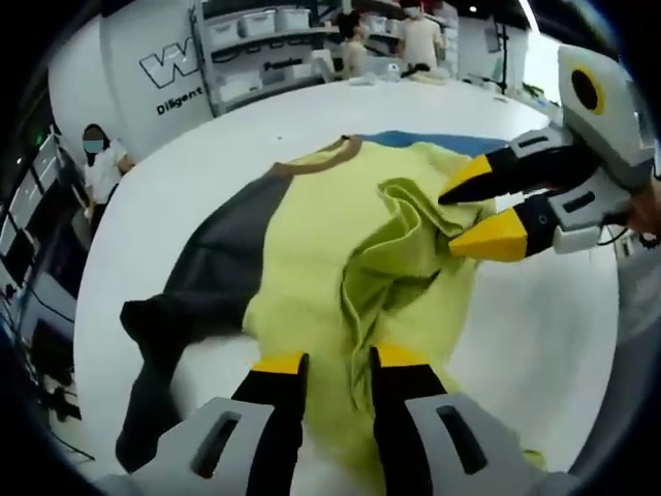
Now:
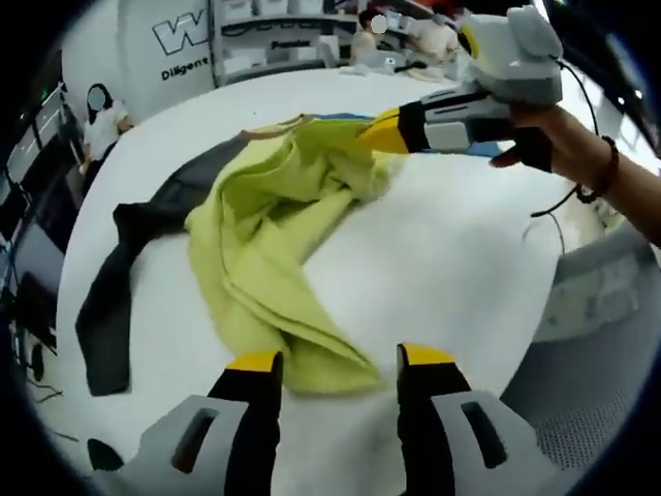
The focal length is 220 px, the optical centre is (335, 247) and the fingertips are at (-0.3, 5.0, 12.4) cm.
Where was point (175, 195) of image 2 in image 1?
[205, 268]
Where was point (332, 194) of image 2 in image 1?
[449, 259]
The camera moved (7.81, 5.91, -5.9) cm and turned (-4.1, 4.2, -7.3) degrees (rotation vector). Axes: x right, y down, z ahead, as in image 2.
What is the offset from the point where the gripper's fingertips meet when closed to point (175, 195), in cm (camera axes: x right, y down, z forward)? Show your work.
Same point in image 1: (205, 268)
Lens distortion: too large to triangulate
Estimated depth ≈ 22.0 cm
Right of the camera ≈ -20.4 cm
Down from the camera ≈ -6.6 cm
Offset = (right, down, depth) - fingertips = (-20.4, -6.6, 22.0) - (-0.3, 5.0, 12.4) = (-20.1, -11.6, 9.6) cm
If I closed now, would that point be between the fingertips? no
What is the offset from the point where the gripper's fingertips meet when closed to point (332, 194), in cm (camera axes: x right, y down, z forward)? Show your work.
Same point in image 1: (449, 259)
Lens distortion: too large to triangulate
Estimated depth ≈ 21.3 cm
Right of the camera = (x - centre x) · depth / focal length = (332 - 335) · 21.3 / 220 = -0.3 cm
Down from the camera = (y - centre y) · depth / focal length = (194 - 247) · 21.3 / 220 = -5.1 cm
Offset = (right, down, depth) - fingertips = (-0.3, -5.1, 21.3) - (-0.3, 5.0, 12.4) = (0.0, -10.1, 8.9) cm
If I closed now, would that point be between the fingertips? no
